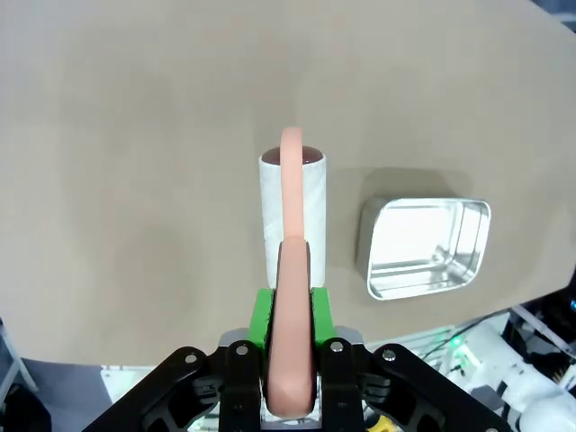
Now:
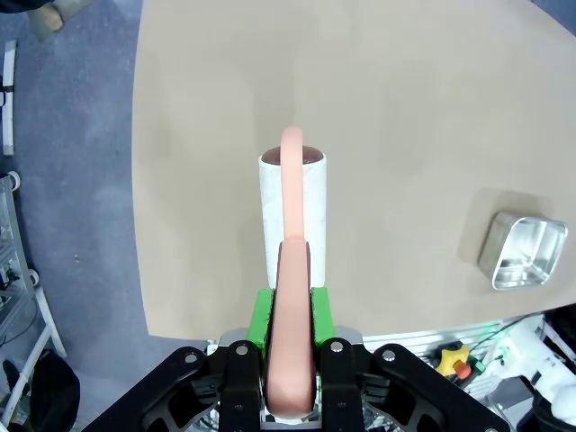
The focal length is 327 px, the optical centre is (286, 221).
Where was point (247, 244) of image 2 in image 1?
[61, 264]
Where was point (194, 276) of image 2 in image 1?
[30, 298]
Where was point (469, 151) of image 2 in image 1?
[300, 125]
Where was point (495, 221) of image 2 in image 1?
[366, 209]
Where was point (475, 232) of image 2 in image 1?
[341, 228]
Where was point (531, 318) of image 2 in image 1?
[491, 319]
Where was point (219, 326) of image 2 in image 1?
[66, 349]
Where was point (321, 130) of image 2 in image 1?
[99, 136]
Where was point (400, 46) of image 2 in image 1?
[177, 21]
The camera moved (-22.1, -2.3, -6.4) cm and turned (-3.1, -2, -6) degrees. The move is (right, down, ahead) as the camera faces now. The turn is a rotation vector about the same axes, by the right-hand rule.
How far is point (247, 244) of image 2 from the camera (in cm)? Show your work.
In image 1: (61, 264)
Lens distortion: too large to triangulate
Depth ≈ 41.0 cm
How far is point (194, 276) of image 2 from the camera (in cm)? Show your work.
In image 1: (30, 298)
Lens distortion: too large to triangulate
Depth ≈ 41.6 cm
